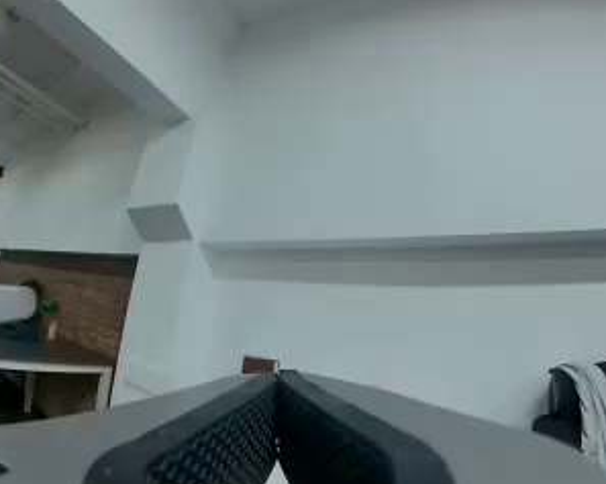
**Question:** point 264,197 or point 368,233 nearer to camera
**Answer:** Point 368,233.

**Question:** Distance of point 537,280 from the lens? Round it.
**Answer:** 3ft.

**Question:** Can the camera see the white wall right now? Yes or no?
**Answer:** Yes.

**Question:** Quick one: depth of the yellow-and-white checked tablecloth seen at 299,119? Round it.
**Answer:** I don't see any yellow-and-white checked tablecloth in this image.

